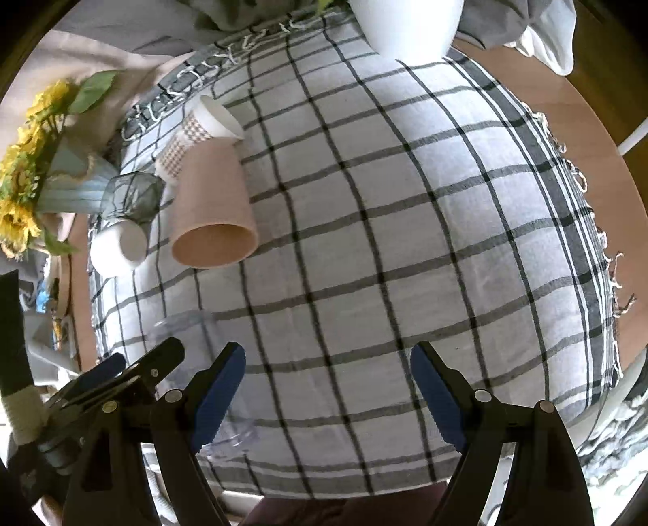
[INFO] the point at 478,231 observed depth (metres): 0.169
[INFO] the point at 173,271-the point at 463,253 closer to camera: point at 463,253
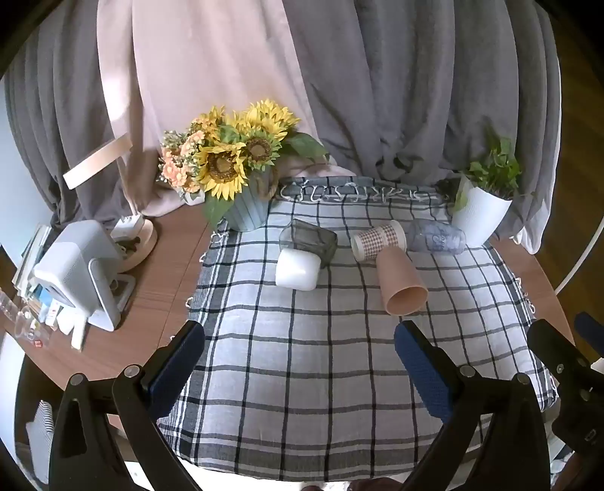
[INFO] the point at 262,404 observed depth (metres): 0.266
[INFO] the point at 199,75-the point at 123,177 closer to camera: point at 199,75
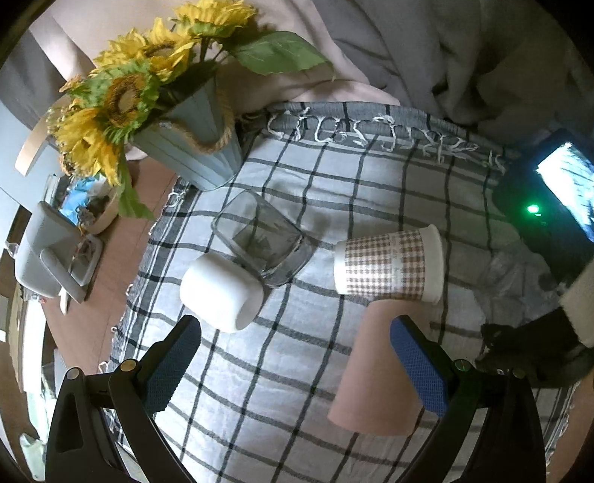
[INFO] the point at 388,64 observed depth (metres): 0.244
[INFO] the point at 255,120-the point at 330,102 closer to camera: point at 330,102
